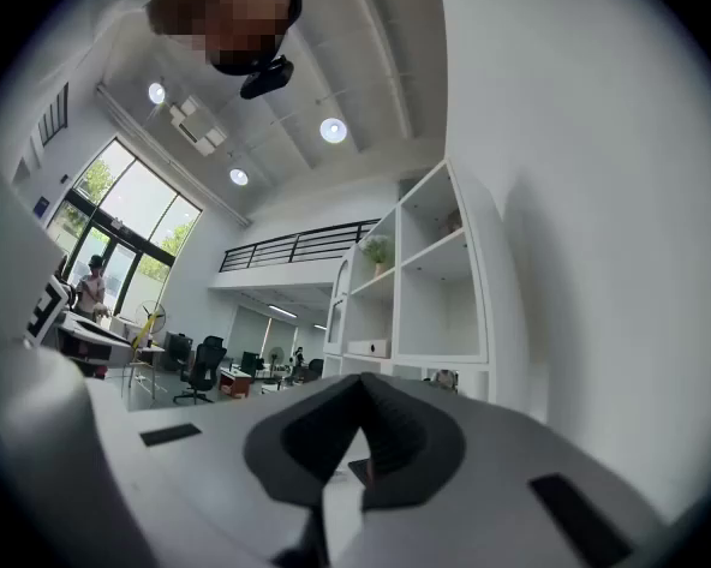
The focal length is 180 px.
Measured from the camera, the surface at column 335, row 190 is 4137 mm away.
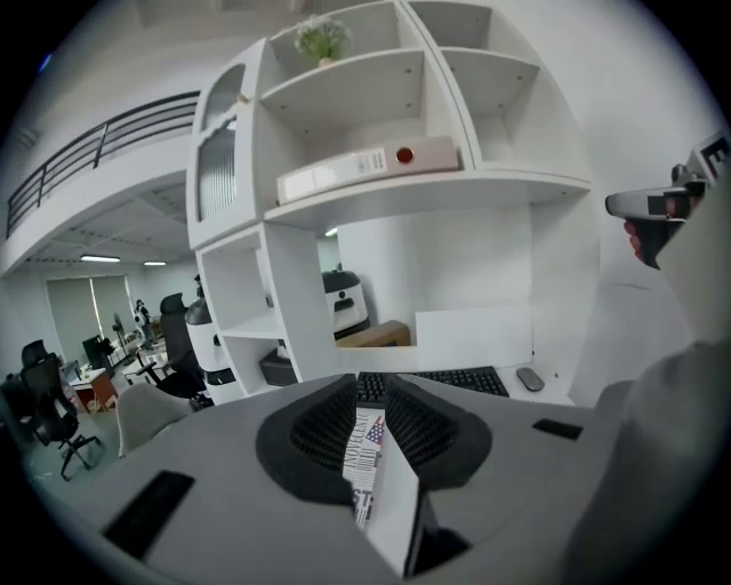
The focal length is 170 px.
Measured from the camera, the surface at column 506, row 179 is 213 mm away.
